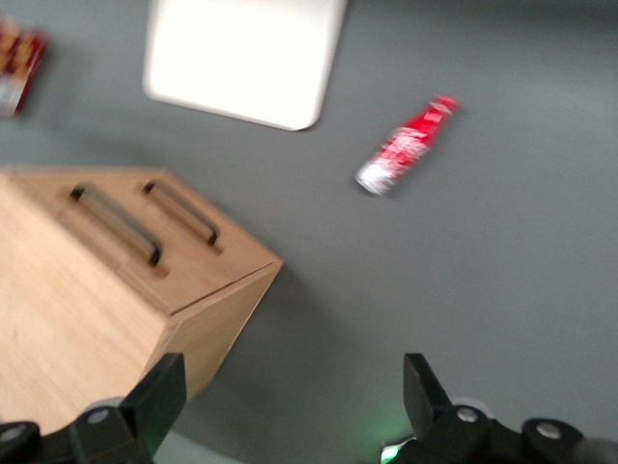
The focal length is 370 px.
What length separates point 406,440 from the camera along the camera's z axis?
74.4 centimetres

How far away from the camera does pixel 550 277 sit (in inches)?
23.93

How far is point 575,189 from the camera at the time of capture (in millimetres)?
575

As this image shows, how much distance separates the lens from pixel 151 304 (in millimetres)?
457

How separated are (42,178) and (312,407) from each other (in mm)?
659

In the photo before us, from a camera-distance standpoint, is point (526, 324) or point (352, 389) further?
point (352, 389)

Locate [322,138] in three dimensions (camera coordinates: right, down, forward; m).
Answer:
(0.016, -0.173, 0.688)

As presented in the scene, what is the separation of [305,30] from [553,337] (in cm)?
68.5

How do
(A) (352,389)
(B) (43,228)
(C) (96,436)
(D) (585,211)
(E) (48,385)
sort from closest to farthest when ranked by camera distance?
(C) (96,436) → (B) (43,228) → (E) (48,385) → (D) (585,211) → (A) (352,389)

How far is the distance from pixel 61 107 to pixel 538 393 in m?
1.170

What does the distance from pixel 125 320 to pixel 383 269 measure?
43.6 cm

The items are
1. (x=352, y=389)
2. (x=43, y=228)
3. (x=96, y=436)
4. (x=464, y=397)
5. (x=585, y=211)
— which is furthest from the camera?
(x=352, y=389)

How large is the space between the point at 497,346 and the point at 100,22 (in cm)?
103.2

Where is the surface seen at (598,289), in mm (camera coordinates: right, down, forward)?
(456, 91, 590)

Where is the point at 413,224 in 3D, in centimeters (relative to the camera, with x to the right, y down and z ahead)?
(17.9, -1.4, 66.3)

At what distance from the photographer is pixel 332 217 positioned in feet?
2.325

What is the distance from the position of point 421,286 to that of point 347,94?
1.218 feet

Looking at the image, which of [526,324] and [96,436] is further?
[526,324]

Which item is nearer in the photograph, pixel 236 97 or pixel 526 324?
pixel 526 324

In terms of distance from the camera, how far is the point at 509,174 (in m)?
0.600

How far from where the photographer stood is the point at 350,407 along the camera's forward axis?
0.771m

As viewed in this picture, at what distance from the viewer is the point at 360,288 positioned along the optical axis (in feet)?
2.352

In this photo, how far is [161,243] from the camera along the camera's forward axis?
1.886 feet
